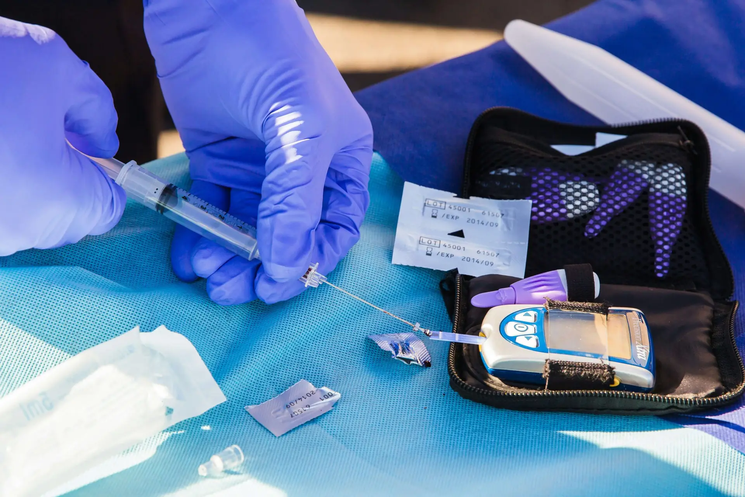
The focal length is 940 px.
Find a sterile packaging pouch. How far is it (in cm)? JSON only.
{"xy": [293, 407], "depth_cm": 37.4}
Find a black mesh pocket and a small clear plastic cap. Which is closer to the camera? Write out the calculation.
Black mesh pocket: pixel (601, 205), depth ~ 43.7 cm
Small clear plastic cap: pixel (222, 462), depth ~ 35.6 cm
Compare the depths: 35.6 < 43.7
Closer: small clear plastic cap
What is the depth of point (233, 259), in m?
0.397
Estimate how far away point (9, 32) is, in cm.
34.3
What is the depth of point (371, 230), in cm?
44.3
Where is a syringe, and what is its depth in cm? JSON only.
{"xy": [205, 218], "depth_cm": 39.6}
